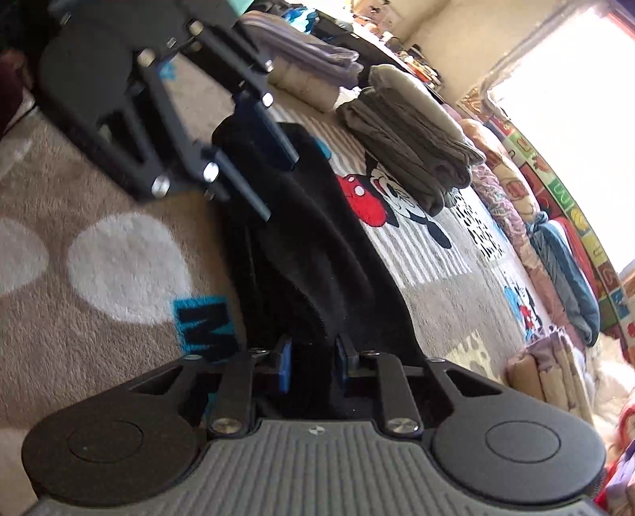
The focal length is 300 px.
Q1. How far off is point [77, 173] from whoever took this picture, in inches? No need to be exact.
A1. 6 in

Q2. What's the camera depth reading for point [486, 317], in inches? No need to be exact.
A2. 15 in

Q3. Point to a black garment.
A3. [318, 247]

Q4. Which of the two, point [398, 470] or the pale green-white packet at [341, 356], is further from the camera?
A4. No pale green-white packet in this image

